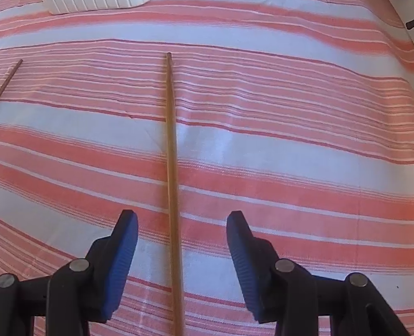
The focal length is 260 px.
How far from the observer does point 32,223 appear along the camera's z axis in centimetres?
14.8

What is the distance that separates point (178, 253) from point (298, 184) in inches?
3.33

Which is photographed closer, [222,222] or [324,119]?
[222,222]

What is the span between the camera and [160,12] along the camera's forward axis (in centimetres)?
22.4

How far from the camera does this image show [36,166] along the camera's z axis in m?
0.17

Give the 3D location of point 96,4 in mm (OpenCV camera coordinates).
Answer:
(-123, -187, 228)

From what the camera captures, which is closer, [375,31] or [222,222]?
[222,222]

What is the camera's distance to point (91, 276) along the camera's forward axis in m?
0.07

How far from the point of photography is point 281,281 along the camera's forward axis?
0.07 meters

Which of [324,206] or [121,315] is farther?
[324,206]

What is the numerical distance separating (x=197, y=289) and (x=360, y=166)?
13.3cm

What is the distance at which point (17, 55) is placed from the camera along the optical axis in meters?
0.22

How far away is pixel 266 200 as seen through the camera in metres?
0.15

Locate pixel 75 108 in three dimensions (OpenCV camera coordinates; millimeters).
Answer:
(-106, -47, 184)

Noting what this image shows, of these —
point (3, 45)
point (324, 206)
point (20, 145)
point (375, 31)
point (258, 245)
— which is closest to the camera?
point (258, 245)

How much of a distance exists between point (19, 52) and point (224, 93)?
9.76 inches

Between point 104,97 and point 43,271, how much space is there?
0.14 m

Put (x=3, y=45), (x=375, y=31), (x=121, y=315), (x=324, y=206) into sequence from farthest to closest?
(x=3, y=45) > (x=375, y=31) > (x=324, y=206) > (x=121, y=315)

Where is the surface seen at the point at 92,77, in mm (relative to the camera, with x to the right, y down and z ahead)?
(-98, -77, 195)

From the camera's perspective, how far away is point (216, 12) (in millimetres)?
221

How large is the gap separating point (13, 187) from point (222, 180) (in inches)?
6.27

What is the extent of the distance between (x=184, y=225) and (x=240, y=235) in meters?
0.06

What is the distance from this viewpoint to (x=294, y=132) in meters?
0.17
